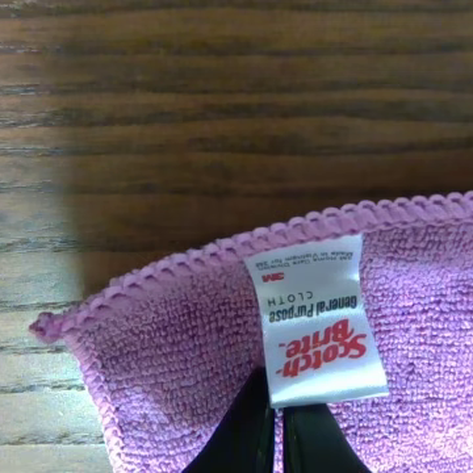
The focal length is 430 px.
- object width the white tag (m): 0.020
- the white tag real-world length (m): 0.029
